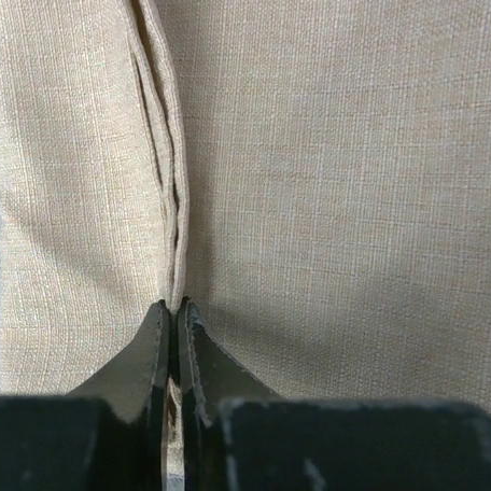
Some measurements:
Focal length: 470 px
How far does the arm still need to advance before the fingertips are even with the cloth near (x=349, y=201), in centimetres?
1.2
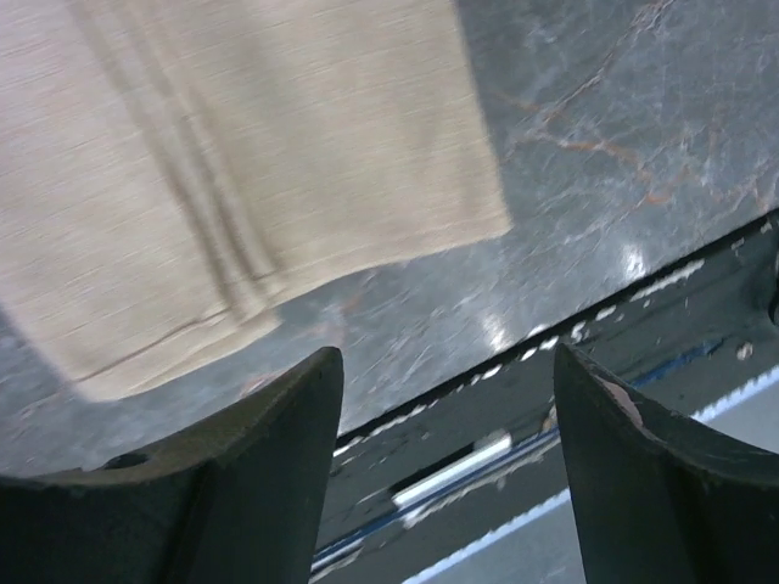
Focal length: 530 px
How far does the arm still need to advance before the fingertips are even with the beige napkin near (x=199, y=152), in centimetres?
6.7
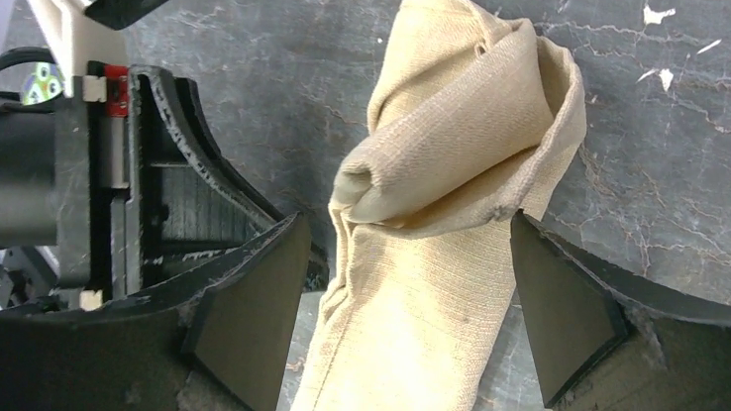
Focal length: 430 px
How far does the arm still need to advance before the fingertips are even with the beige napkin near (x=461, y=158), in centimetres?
1.9
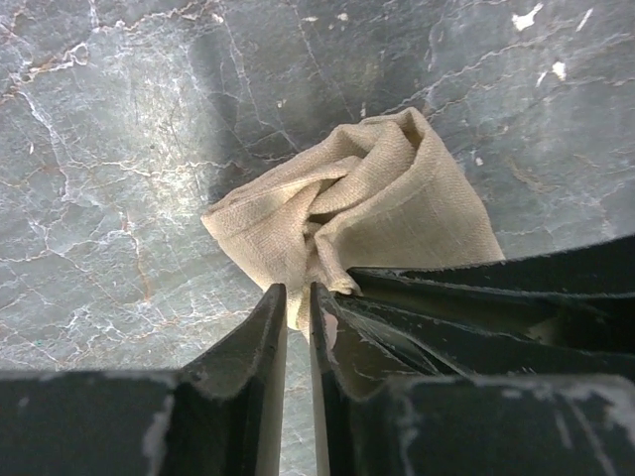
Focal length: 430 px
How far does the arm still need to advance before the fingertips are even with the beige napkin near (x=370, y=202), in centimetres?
1.9
